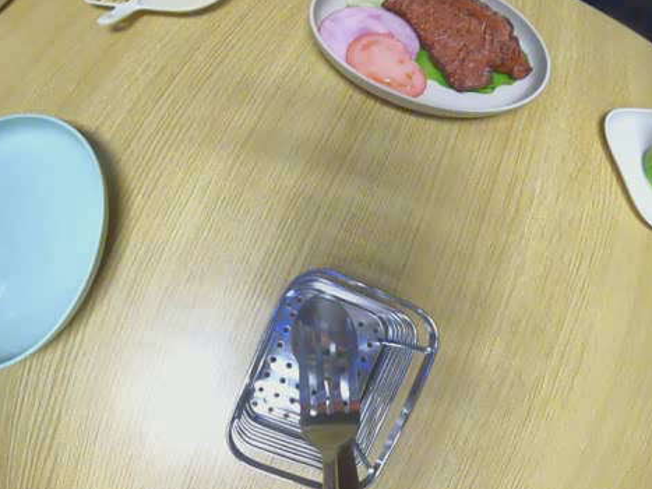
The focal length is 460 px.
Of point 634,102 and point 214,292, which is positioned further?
point 634,102

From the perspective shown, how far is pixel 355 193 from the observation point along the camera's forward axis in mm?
312

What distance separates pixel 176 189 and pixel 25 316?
0.144 meters

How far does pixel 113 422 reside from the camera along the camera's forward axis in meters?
0.258

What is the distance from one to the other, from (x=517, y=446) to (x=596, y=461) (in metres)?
0.084

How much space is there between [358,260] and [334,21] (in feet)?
0.741

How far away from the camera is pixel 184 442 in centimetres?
26.0

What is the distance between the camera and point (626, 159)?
13.32 inches

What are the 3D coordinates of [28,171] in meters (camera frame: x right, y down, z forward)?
(-0.218, -0.080, 0.290)

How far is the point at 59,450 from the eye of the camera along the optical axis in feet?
0.815

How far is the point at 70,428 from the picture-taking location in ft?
0.833

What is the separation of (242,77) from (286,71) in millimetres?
33

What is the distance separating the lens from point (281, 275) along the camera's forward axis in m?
0.293

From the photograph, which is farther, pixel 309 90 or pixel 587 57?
pixel 587 57

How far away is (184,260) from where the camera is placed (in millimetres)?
291

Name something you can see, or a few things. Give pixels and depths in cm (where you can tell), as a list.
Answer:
- square wire cutlery holder [406, 331]
- steel spoon [324, 331]
- white oval plate [534, 48]: 33.5 cm
- round pale wooden table [211, 201]: 30.3 cm
- steel fork [332, 426]
- small white square dish [634, 140]: 34.6 cm

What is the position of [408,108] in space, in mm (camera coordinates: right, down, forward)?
(60, -122, 333)

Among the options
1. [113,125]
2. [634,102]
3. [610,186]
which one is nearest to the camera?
[113,125]
